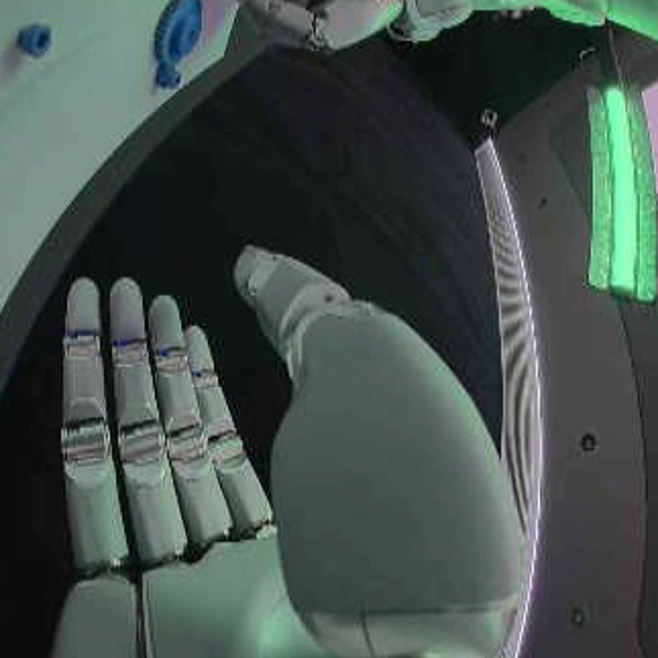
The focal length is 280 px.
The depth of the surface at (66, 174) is 0.140 m.
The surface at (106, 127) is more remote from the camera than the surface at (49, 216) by 0.029 m.
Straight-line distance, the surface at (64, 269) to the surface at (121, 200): 0.095 m.
